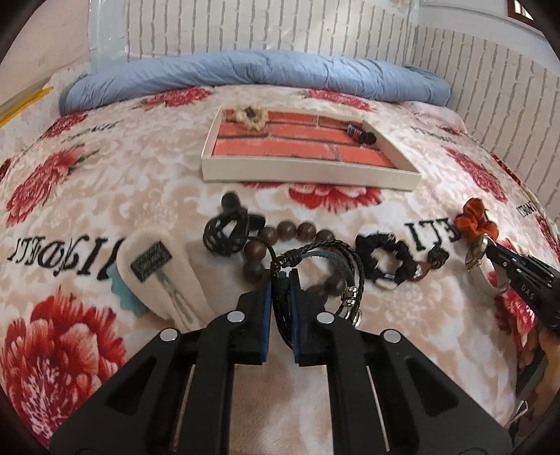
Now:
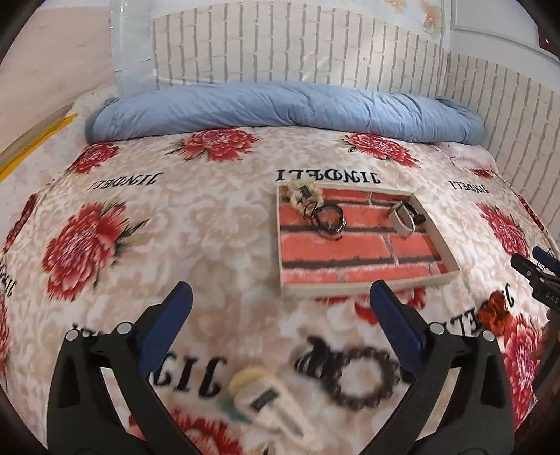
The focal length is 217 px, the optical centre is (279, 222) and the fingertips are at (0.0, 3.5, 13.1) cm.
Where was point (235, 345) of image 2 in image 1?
[148, 224]
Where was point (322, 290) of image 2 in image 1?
[248, 165]
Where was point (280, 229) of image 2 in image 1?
[218, 137]
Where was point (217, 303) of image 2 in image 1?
[140, 188]
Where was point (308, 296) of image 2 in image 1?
[235, 179]
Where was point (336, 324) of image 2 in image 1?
[265, 204]
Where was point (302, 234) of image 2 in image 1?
[239, 139]
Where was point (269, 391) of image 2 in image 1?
[157, 247]
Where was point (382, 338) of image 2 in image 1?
[324, 220]
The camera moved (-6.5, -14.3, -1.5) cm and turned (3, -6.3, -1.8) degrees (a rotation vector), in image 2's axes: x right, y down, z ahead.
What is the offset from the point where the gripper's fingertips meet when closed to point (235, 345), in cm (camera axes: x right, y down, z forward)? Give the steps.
Same point in image 1: (148, 224)
Lens distortion: too large to triangulate
Estimated depth ~ 23.1 cm
Right of the camera ~ -5.5 cm
Down from the camera ~ 15.0 cm
Offset = (right, down, depth) - fingertips = (-5.5, 15.0, 23.1) - (0.0, 3.5, 13.1) = (-5.5, 11.5, 10.0) cm
Would closing now pinch that exact spot? no
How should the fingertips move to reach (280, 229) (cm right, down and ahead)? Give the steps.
Same point in image 1: (218, 137)
Lens distortion: too large to triangulate
Estimated depth ~ 37.5 cm
Right of the camera = (x - centre x) * depth / focal length = (280 - 279) * 37.5 / 217 = 0.2 cm
Down from the camera = (y - centre y) * depth / focal length = (229 - 222) * 37.5 / 217 = 1.2 cm
Offset = (right, down, depth) - fingertips = (0.2, 1.2, 37.5) - (0.0, 3.5, 13.1) = (0.2, -2.3, 24.4) cm
Would closing now pinch that exact spot? no
